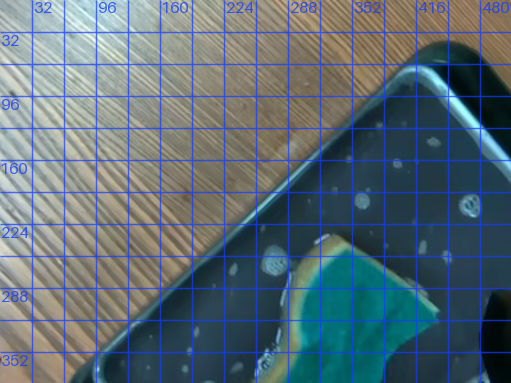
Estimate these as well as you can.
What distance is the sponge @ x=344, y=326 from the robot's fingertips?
173 millimetres

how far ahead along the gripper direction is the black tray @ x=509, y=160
175 millimetres

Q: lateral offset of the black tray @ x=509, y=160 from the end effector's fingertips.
right: 155 millimetres

